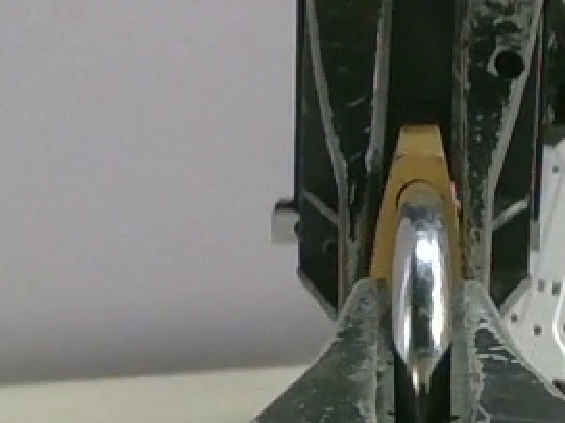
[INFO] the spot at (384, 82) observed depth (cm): 22
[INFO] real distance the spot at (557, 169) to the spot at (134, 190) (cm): 41
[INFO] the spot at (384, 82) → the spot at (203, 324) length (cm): 71
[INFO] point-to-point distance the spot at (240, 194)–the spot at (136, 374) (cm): 23
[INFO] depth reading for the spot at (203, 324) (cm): 90
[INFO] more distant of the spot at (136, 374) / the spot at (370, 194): spot at (136, 374)
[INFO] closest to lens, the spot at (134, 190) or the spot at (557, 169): spot at (557, 169)
